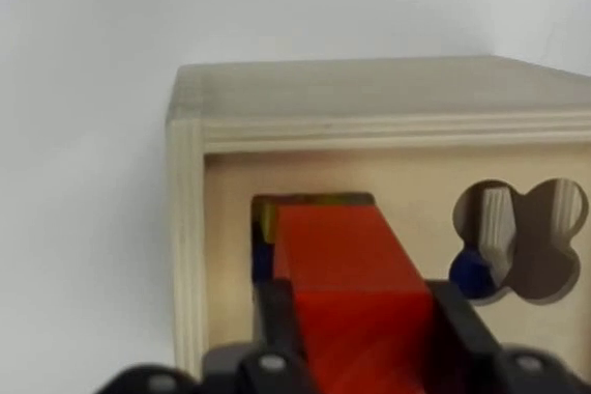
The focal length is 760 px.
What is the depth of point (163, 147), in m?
0.339
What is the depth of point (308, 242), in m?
0.175
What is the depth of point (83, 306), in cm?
36.1
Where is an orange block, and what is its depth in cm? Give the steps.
Pixel: (362, 299)
Edges: (295, 310), (431, 310)
Size in pixels = 431 - 295 = 136 px
Real size: about 2.7 cm
Distance from the camera = focal length * real size / size in pixels = 760 * 2.7 / 136 = 15.1 cm
